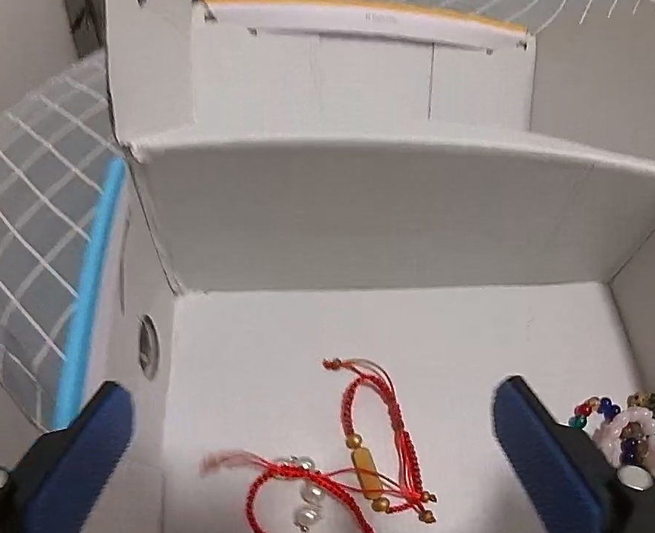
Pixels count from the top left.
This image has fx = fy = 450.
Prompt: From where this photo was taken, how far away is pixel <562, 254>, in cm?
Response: Roughly 28.0 centimeters.

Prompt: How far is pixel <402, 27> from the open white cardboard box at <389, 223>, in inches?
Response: Around 9.8 inches.

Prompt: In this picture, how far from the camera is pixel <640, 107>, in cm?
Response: Somewhere near 26.6 centimeters.

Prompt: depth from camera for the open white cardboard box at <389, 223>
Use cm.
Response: 24.1 centimeters.

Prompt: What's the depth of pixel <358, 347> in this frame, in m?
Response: It's about 0.269 meters away.

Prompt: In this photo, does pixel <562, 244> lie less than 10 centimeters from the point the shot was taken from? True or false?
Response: False

